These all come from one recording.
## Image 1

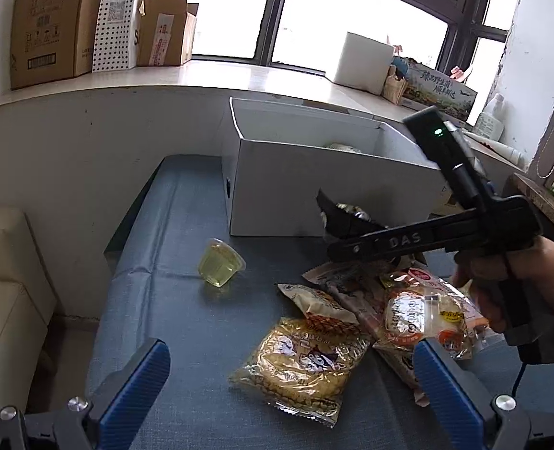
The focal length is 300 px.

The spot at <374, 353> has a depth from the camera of twenty-four centimetres.
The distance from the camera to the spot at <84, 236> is fifty-nine centimetres.
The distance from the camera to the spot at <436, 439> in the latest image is seventeen centimetres.
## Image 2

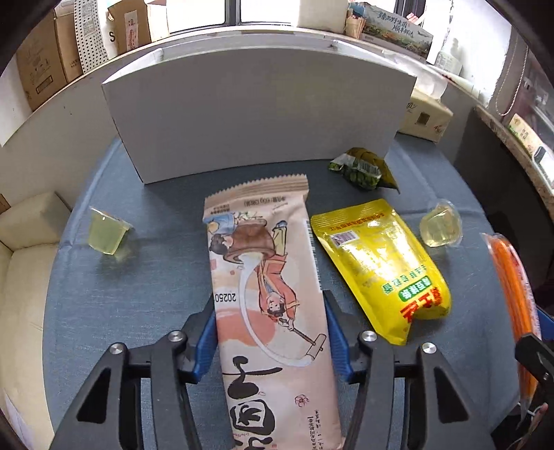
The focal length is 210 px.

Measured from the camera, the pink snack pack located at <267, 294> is ten centimetres away.
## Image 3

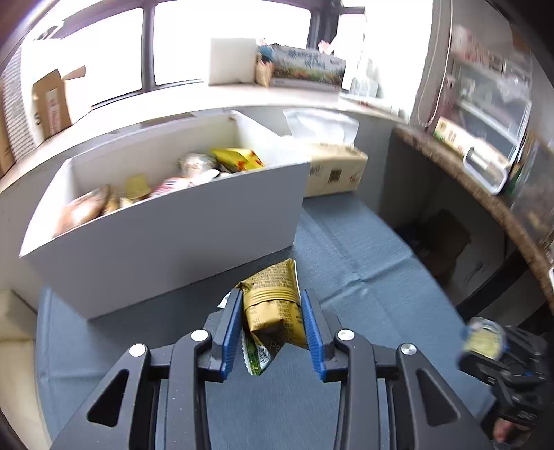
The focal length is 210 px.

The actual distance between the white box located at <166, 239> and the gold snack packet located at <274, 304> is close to eleven centimetres.
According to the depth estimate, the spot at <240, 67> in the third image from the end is seventy-nine centimetres from the camera.
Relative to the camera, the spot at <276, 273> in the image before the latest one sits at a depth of ten centimetres.
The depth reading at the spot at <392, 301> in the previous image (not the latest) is twelve centimetres.
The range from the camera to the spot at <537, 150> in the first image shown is fifty-eight centimetres.
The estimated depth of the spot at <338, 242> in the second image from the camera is fifteen centimetres.
